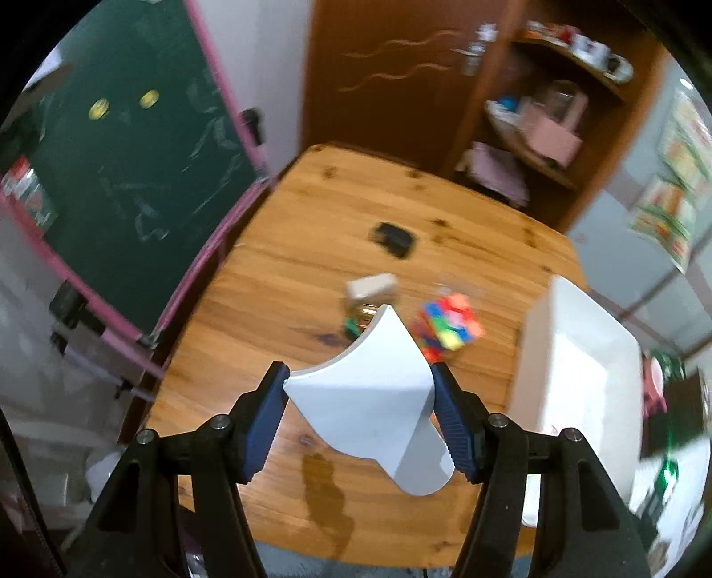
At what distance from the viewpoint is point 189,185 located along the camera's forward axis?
427mm

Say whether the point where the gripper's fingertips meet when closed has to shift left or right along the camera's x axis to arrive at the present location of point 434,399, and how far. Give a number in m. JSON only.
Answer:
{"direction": "right", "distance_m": 0.032}

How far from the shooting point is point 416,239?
0.415 meters

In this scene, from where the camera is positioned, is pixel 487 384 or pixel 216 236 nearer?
pixel 487 384

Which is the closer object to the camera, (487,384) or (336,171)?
(487,384)

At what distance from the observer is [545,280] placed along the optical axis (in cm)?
42.7

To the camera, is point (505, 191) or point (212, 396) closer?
point (212, 396)

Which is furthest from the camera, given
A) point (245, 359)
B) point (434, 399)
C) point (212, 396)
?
point (245, 359)

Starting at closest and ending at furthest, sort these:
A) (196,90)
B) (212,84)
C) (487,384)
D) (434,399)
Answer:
(434,399) → (487,384) → (196,90) → (212,84)

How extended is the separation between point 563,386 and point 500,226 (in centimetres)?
32.7

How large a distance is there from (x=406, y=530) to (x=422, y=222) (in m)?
0.442

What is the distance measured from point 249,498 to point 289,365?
6.03 inches

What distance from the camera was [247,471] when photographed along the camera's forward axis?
0.060m

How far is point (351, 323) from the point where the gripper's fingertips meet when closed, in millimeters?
161

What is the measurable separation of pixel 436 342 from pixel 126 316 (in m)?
0.471

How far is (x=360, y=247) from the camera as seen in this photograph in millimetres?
387

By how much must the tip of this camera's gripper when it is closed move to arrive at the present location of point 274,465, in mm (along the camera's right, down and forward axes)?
(-81, 131, 94)

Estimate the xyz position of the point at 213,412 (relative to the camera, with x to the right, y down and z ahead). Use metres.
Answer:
(-0.150, 0.120, 0.240)

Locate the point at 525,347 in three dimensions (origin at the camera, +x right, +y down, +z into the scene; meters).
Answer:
(0.230, 0.068, 0.317)

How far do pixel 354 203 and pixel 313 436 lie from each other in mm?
354

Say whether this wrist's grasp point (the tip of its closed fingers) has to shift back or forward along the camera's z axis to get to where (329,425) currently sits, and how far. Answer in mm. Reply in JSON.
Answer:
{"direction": "back", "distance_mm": 32}

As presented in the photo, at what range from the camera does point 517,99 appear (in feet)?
2.860

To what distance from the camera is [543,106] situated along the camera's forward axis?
631 millimetres

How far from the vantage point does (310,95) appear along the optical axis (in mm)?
1190

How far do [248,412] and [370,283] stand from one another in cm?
24.1

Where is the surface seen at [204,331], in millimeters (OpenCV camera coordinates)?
(-178, 39, 284)

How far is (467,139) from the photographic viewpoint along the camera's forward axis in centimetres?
117.7
